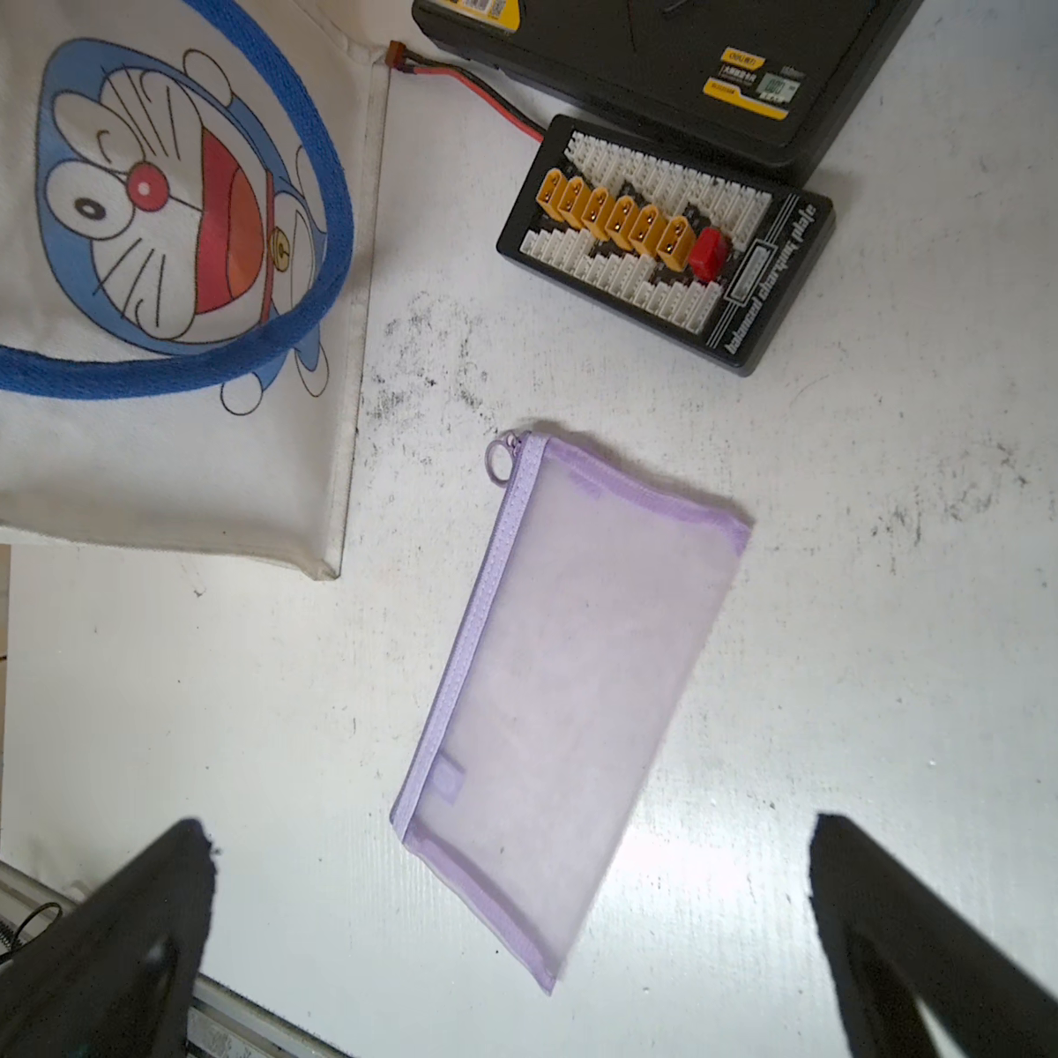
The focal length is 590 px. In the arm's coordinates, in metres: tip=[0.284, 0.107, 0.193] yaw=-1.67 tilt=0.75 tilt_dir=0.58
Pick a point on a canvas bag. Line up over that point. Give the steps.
Canvas bag: pixel (106, 141)
Going straight down, the gripper lands at: (722, 683)
Error right in the picture ≈ -0.187 m
Error up in the picture ≈ 0.195 m
Picture right, in the arm's axes = (cos(yaw), sin(yaw)) = (cos(-1.67), sin(-1.67)) = (-0.099, -0.995)
Picture up, in the arm's axes = (-sin(yaw), cos(yaw)) = (0.995, -0.099)
Move = error right · picture right + error up · picture up = -0.187 · (-0.099, -0.995) + 0.195 · (0.995, -0.099) = (0.213, 0.167) m
New position = tip + move = (0.284, 0.107) + (0.213, 0.167) = (0.497, 0.274) m
Distance to move = √(0.213² + 0.167²) = 0.271 m
Lined up already (within 0.02 m)? 0.271 ≥ 0.02, so no
